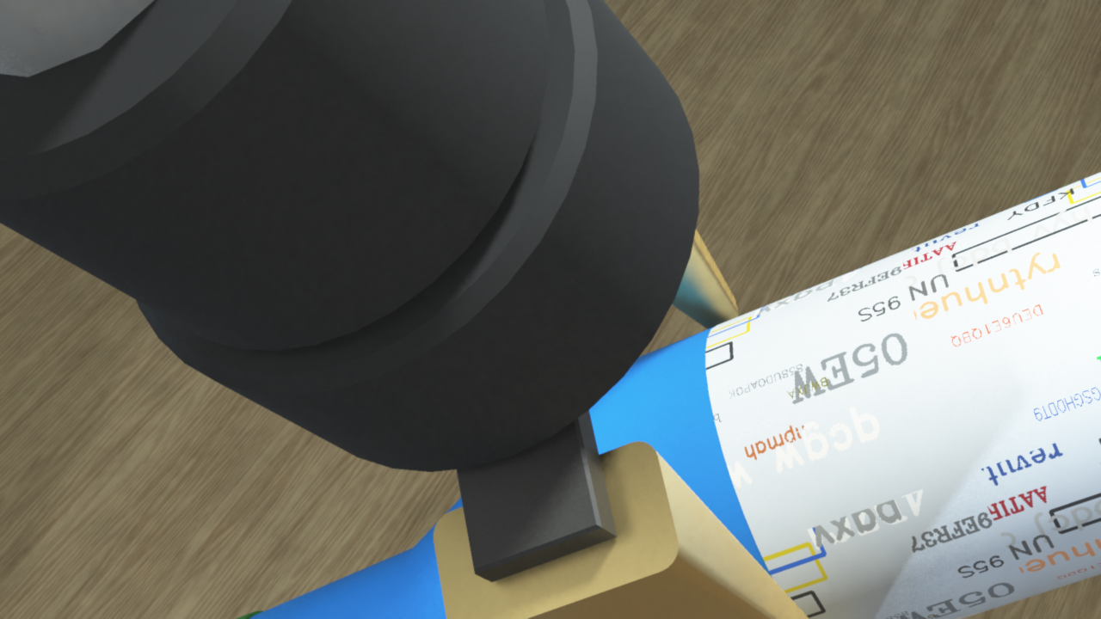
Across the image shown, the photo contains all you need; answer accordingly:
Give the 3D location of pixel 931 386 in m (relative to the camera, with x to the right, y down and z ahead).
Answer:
(0.072, 0.015, 0.317)

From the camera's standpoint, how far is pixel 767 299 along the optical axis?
78.08 inches

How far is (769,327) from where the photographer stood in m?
0.344

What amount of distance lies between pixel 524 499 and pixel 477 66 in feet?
0.225

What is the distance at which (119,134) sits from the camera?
16.3 cm

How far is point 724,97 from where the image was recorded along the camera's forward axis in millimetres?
2245

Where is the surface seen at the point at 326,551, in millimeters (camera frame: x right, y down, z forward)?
(-236, 255, 1756)

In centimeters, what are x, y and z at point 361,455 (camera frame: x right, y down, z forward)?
(-2.7, 2.1, 23.7)

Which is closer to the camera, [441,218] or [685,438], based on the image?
[441,218]

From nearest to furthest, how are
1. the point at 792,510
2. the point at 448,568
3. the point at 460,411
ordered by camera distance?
the point at 460,411 < the point at 448,568 < the point at 792,510

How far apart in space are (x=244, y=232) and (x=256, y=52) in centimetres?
2.4

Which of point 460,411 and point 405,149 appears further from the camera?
point 460,411

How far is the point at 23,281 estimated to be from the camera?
6.740ft

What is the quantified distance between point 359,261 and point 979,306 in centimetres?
16.6

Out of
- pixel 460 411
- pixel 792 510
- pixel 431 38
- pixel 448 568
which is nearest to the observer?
pixel 431 38

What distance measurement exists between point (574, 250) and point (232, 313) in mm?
42

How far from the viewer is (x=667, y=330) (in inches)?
76.98

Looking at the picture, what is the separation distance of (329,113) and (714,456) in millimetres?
176

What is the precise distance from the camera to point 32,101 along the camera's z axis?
16.9 cm

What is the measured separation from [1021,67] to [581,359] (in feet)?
7.110

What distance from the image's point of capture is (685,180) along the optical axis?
0.752 ft

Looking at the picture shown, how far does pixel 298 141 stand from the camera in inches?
6.76

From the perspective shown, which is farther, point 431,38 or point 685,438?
point 685,438
